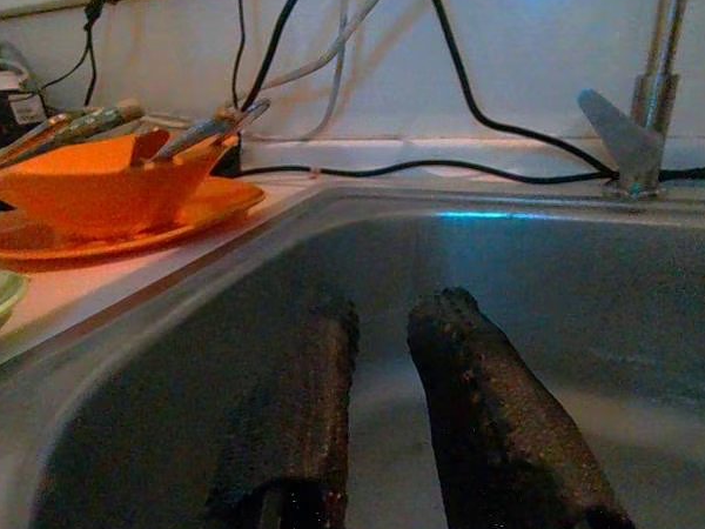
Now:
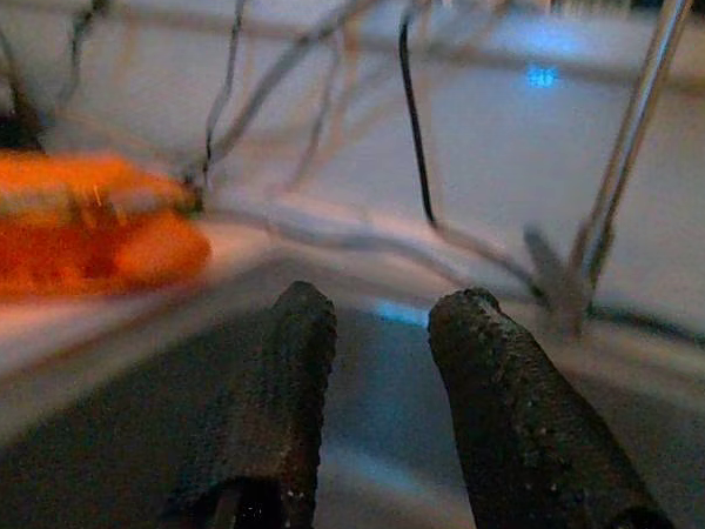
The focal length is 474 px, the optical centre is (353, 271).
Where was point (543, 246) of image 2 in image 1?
[601, 111]
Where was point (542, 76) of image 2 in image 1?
out of view
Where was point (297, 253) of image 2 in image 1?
[345, 186]
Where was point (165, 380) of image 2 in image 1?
[251, 307]
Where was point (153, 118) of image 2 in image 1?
[175, 93]
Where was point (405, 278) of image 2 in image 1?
[458, 186]
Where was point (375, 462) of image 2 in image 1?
hidden
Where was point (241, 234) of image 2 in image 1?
[285, 182]
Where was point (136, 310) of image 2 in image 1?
[208, 252]
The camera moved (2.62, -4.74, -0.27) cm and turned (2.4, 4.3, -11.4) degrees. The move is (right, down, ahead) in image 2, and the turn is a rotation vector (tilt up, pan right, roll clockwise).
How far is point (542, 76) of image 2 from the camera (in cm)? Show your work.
Match in image 1: out of view, so can't triangulate
Estimated depth ≈ 37.5 cm
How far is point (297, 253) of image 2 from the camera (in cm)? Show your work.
Match in image 1: (345, 186)
Lens distortion: small
Corrected for the turn = (345, 186) rotated by (-2.4, -4.3, 11.4) degrees = (325, 203)
Parallax in y = 203 - 253 = -50 px
Pixels from centre = 203 - 271 = -68 px
Depth = (focal length × move down - pixels from centre × move ahead) / parallax = (474 × (-4.74) - (-68) × (-0.27)) / (-50) = (-2246.76 - 18.36) / (-50) = -2265.12 / (-50) = 45.3 cm
